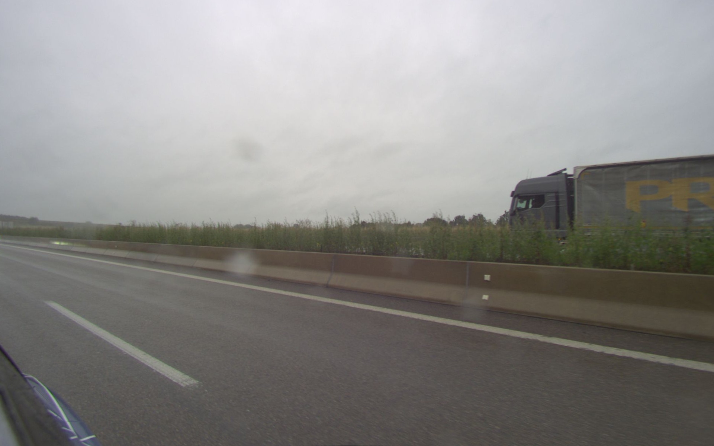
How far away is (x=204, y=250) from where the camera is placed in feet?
44.1

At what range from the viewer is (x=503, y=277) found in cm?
649

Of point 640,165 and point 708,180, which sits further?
point 640,165

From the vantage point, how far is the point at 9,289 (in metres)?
9.48

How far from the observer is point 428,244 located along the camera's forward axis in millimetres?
8612

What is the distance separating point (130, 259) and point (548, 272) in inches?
713

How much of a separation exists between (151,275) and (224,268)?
8.25 feet

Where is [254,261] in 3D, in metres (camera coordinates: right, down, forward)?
(-2.96, 1.19, 11.37)

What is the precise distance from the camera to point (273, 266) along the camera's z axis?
35.3ft

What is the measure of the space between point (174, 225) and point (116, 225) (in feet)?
26.4

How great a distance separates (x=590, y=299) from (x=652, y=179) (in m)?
11.6

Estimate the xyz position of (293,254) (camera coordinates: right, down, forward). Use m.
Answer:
(-1.61, 0.88, 10.22)

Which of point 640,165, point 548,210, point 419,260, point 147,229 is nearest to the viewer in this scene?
point 419,260

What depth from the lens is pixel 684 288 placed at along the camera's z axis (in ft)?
16.4

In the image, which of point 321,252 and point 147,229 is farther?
point 147,229

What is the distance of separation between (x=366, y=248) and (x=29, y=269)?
45.6 feet

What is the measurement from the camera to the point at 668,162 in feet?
44.8

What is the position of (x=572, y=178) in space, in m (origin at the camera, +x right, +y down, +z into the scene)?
(9.46, -1.81, 15.86)

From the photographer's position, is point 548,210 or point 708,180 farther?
point 548,210

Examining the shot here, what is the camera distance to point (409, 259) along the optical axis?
29.0 ft

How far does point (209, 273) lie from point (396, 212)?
22.9 feet

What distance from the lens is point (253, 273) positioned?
11171 mm

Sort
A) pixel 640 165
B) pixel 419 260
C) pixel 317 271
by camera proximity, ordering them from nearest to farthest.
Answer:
pixel 419 260 < pixel 317 271 < pixel 640 165
